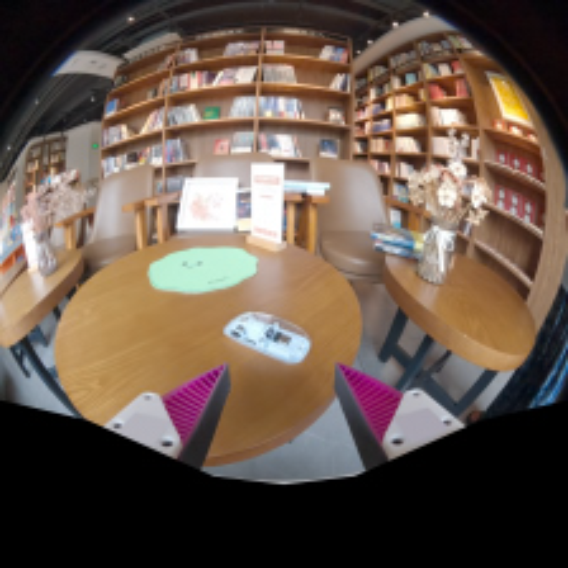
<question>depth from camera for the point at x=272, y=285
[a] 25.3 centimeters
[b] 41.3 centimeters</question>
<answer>b</answer>
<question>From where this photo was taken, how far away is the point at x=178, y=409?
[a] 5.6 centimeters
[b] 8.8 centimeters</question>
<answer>b</answer>
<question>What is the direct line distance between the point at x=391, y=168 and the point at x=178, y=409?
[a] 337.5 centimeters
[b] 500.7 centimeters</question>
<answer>a</answer>
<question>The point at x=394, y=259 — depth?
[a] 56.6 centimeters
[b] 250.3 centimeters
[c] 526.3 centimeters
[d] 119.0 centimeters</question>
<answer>a</answer>
